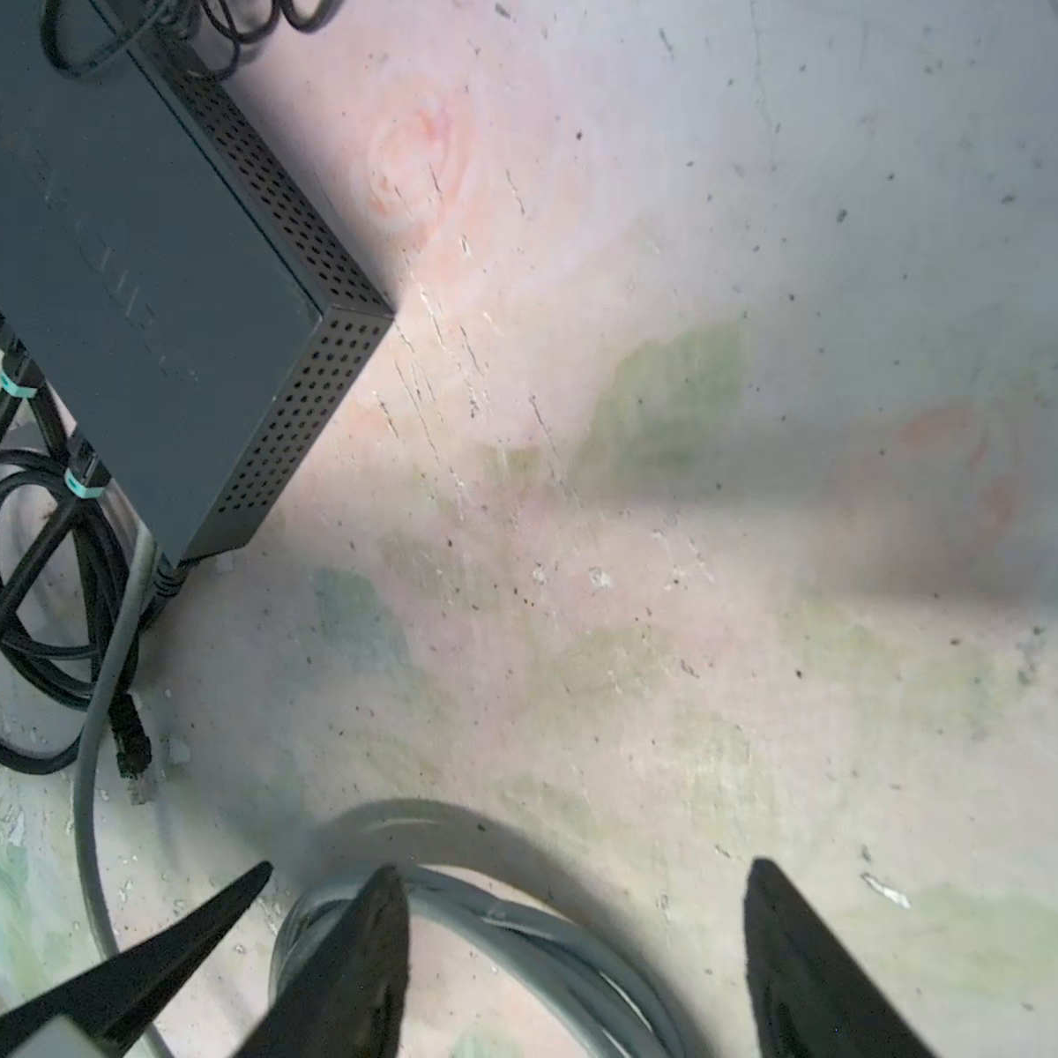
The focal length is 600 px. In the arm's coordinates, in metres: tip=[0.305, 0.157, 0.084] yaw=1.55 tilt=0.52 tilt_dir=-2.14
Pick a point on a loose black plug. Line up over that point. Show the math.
Loose black plug: pixel (130, 733)
Spot straight below the gripper: (679, 707)
Gap right in the image ≈ -0.224 m
Gap up in the image ≈ -0.049 m
Image right, in the arm's axes = (cos(yaw), sin(yaw)) = (cos(1.55), sin(1.55)) = (0.021, 1.000)
Image up, in the arm's axes = (-sin(yaw), cos(yaw)) = (-1.000, 0.021)
Move = gap right × image right + gap up × image up = -0.224 × (0.021, 1.000) + (-0.049) × (-1.000, 0.021) = (0.044, -0.225) m
Goal = tip + move = (0.305, 0.157) + (0.044, -0.225) = (0.349, -0.068) m
Length of the move = √(0.044² + (-0.225)²) = 0.229 m
Already lined up (within 0.02 m)? 0.229 ≥ 0.02, so no
